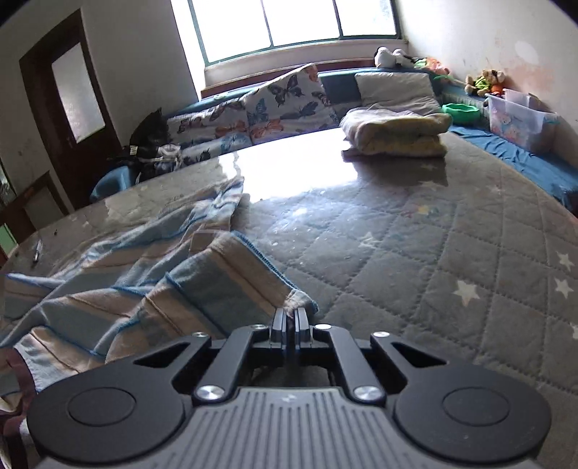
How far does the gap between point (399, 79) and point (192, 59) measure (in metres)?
1.63

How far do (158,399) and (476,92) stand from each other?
2112 millimetres

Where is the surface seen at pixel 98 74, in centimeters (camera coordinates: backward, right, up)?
(-141.1, -155.5, 142.1)

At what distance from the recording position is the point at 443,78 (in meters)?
1.54

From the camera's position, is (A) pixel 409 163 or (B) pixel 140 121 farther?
(B) pixel 140 121

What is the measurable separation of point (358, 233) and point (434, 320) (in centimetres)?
10.8

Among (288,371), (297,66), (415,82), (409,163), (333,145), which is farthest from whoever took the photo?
(297,66)

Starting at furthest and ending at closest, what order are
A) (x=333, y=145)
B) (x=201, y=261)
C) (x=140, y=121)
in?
(x=140, y=121) > (x=333, y=145) > (x=201, y=261)

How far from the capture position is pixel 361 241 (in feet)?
0.75

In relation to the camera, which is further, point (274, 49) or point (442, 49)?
point (274, 49)

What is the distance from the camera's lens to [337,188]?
1.013 ft

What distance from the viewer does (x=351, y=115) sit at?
434 millimetres

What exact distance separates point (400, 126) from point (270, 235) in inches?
9.67

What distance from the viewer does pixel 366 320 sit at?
6.56 inches

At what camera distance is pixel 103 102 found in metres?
1.58

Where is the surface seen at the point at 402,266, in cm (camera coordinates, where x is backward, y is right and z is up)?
(-19.5, 8.8, -1.4)

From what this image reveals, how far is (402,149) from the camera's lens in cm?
33.8

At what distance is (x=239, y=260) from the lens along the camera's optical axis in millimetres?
169

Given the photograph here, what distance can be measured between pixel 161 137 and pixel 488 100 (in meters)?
2.17

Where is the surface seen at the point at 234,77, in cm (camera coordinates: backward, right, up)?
(-213.5, -51.9, 163.5)

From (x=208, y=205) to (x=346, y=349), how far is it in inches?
9.77

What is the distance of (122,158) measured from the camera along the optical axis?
1.38 m

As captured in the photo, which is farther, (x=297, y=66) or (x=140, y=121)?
(x=297, y=66)
